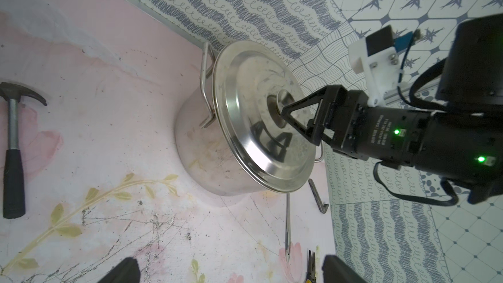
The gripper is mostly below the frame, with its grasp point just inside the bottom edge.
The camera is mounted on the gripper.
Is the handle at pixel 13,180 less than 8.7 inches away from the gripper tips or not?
no
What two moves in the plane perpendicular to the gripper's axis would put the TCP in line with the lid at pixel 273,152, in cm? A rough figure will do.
7 centimeters to the right, then 4 centimeters down
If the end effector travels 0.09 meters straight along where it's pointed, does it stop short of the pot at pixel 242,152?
yes
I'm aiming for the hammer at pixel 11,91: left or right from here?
left
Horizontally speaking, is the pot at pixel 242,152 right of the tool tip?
yes
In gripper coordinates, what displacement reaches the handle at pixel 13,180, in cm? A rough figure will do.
27 centimeters to the left, then 5 centimeters down, then 14 centimeters forward
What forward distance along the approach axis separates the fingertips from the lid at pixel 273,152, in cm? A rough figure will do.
roughly 21 centimeters
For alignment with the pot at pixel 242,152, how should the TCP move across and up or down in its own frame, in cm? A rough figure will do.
2 centimeters to the right, then 3 centimeters down
